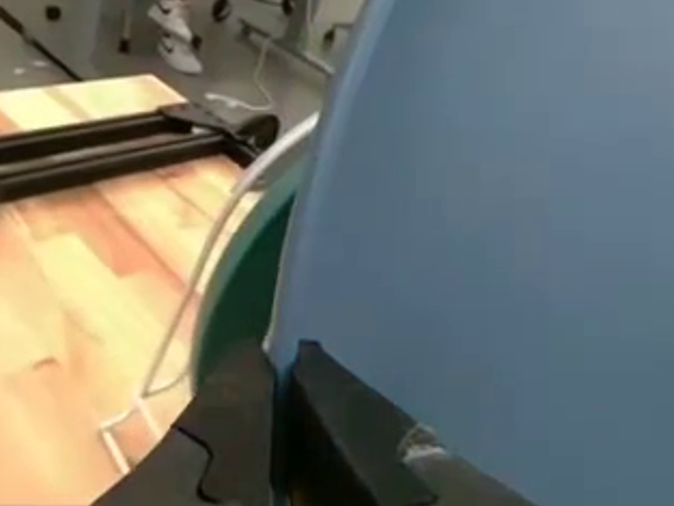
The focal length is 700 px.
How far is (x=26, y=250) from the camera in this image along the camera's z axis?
1.681 feet

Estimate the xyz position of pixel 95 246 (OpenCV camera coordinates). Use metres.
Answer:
(-0.199, -0.005, 0.546)

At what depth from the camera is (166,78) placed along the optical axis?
2821 mm

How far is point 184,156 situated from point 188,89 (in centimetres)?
224.0

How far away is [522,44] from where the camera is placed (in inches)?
4.86

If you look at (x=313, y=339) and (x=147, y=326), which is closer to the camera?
(x=313, y=339)

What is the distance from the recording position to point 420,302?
126 mm

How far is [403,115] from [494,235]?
0.03m

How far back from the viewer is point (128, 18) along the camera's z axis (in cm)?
281.2

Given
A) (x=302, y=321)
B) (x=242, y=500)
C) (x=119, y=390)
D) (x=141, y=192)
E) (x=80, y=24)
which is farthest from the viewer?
(x=80, y=24)

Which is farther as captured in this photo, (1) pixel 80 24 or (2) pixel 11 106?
(1) pixel 80 24

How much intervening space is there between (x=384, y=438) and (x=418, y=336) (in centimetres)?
5.6

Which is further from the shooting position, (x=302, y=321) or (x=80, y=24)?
(x=80, y=24)

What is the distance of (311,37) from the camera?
3.63 meters

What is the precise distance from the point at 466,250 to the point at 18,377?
14.80 inches

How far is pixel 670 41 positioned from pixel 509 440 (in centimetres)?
7.8

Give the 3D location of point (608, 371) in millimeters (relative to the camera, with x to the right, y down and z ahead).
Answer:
(50, 22, 143)

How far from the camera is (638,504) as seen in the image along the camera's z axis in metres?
0.15

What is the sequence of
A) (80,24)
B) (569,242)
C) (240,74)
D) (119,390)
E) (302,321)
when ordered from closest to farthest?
(302,321) → (569,242) → (119,390) → (80,24) → (240,74)

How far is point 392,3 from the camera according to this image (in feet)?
0.34

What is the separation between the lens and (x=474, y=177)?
0.410 ft

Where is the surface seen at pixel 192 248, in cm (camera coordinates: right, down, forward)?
(-12.7, -0.4, 59.1)
